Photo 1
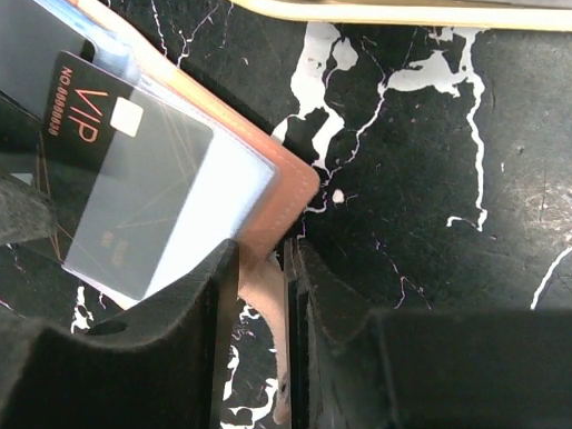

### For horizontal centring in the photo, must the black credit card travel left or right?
Right.

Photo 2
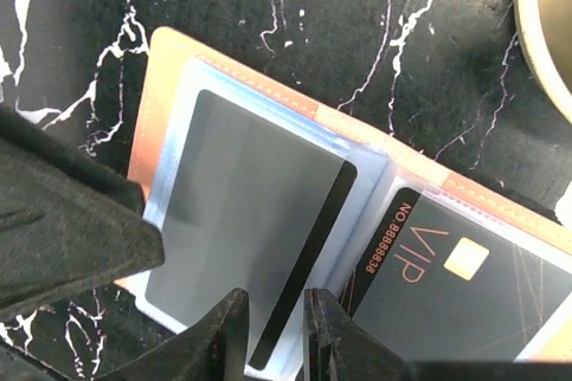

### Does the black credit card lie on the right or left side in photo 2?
Right.

